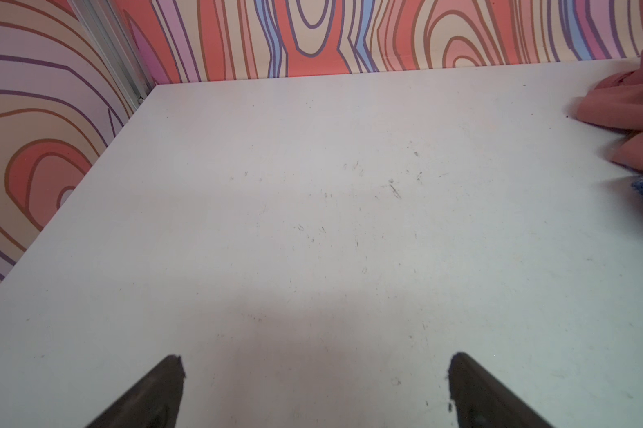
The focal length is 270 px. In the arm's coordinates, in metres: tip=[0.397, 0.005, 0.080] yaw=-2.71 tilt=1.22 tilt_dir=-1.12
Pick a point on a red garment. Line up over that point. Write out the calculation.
Red garment: at (627, 106)
Going straight down, the gripper lands at: (319, 413)
Gap right in the picture ≈ 0.279 m
Gap up in the picture ≈ 0.199 m
Picture right, in the arm's axes = (cos(yaw), sin(yaw)) = (cos(-2.71), sin(-2.71)) = (-0.908, -0.418)
Picture up, in the arm's axes = (-sin(yaw), cos(yaw)) = (0.418, -0.908)
Move = gap right × picture right + gap up × picture up = 0.279 × (-0.908, -0.418) + 0.199 × (0.418, -0.908) = (-0.170, -0.297) m
Goal = tip + move = (0.397, 0.005) + (-0.170, -0.297) = (0.227, -0.292) m
Distance to move = √((-0.170)² + (-0.297)²) = 0.342 m
Lined up already (within 0.02 m)? 0.342 ≥ 0.02, so no
